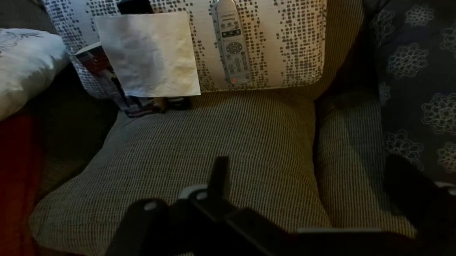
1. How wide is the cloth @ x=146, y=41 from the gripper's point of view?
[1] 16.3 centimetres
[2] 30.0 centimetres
1
